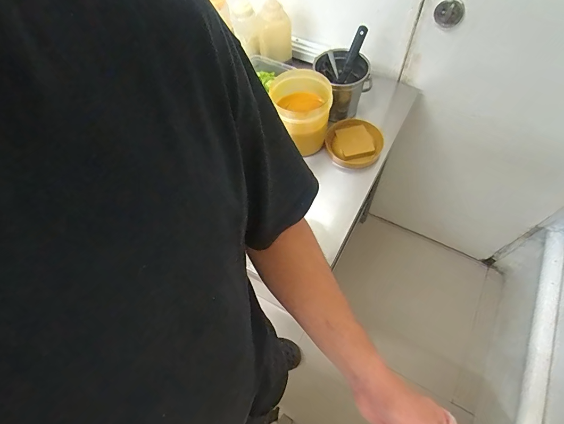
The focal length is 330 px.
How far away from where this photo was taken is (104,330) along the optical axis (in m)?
0.343

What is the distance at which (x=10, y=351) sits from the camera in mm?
299

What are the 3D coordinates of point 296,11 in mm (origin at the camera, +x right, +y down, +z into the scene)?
(39, -533, 874)

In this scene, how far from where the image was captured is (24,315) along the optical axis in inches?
12.40

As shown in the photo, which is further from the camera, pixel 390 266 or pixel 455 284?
pixel 390 266

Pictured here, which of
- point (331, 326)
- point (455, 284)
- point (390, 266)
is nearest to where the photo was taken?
point (331, 326)

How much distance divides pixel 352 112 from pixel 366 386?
700mm

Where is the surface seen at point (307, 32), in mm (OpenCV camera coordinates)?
(69, -492, 897)

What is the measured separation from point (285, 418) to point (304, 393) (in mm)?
127

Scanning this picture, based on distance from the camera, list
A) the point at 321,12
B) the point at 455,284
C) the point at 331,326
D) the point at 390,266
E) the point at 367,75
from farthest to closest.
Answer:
1. the point at 390,266
2. the point at 455,284
3. the point at 321,12
4. the point at 367,75
5. the point at 331,326

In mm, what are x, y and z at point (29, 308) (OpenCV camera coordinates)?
(-246, 94, 320)

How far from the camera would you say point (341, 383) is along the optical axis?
117.8cm

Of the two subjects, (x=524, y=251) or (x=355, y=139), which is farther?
(x=524, y=251)

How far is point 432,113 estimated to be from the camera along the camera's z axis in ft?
3.203

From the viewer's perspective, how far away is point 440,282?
1.356 metres

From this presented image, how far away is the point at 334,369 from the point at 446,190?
784 millimetres

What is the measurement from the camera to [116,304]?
1.164 ft

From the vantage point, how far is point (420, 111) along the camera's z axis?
39.09 inches

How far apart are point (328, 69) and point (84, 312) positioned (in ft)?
2.382

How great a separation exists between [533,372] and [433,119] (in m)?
0.755

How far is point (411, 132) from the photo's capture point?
1.108m

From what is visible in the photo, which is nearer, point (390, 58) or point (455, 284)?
point (390, 58)

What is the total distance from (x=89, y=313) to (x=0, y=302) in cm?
7.5
